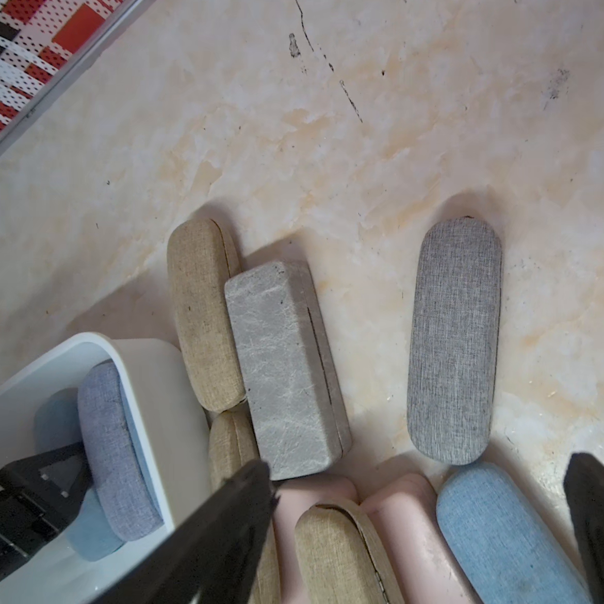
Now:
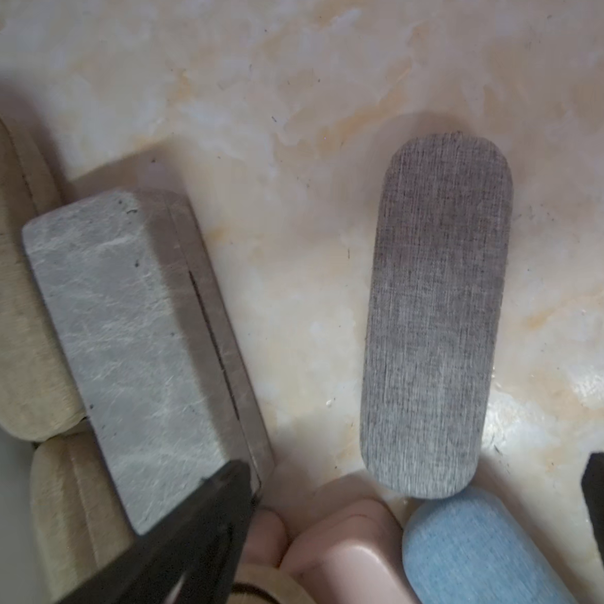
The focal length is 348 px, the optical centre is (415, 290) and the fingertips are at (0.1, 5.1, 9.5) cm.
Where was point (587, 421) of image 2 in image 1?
[577, 418]
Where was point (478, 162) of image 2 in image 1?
[475, 234]
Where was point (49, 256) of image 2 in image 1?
[236, 298]
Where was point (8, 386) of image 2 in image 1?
[208, 375]
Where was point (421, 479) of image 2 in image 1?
[446, 447]
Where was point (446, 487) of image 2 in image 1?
[464, 454]
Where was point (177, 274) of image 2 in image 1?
[301, 308]
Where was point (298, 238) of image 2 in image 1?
[371, 285]
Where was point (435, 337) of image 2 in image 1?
[452, 344]
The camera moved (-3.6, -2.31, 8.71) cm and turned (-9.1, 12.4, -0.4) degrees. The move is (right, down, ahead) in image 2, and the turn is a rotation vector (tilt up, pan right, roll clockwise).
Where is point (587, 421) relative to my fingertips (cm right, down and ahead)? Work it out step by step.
Match in image 1: (577, 418)
Lens distortion: small
With the camera's turn undone = (577, 418) rotated by (9.1, -12.4, 0.4) degrees = (487, 352)
Shift in x = 487 − 587 = -100 px
Pixels from centre = 487 − 415 = 72 px
Depth = (focal length × move right − pixels from centre × move ahead) / shift = (348 × (-3.6) − 72 × 8.71) / (-100) = (-1252.8 − 627.12) / (-100) = -1879.92 / (-100) = 18.8 cm
Right of the camera ≈ 9.3 cm
Down from the camera ≈ 6.6 cm
From the fingertips = (right, down, depth) − fingertips = (9.3, 6.6, 18.8) − (0.1, 5.1, 9.5) = (9.2, 1.5, 9.3) cm
Would closing now pinch that exact spot? no
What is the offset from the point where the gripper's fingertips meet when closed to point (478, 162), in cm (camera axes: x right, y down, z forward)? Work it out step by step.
Match in image 1: (475, 234)
Lens distortion: small
With the camera's turn undone = (475, 234) rotated by (9.1, -12.4, 0.4) degrees = (400, 176)
Shift in x = 400 − 478 = -78 px
Pixels from centre = 400 − 415 = -15 px
Depth = (focal length × move right − pixels from centre × move ahead) / shift = (348 × (-3.6) − (-15) × 8.71) / (-78) = (-1252.8 − (-130.65)) / (-78) = -1122.15 / (-78) = 14.4 cm
Right of the camera ≈ 2.6 cm
Down from the camera ≈ -4.9 cm
From the fingertips = (right, down, depth) − fingertips = (2.6, -4.9, 14.4) − (0.1, 5.1, 9.5) = (2.5, -10.0, 4.9) cm
Would closing now pinch that exact spot? no
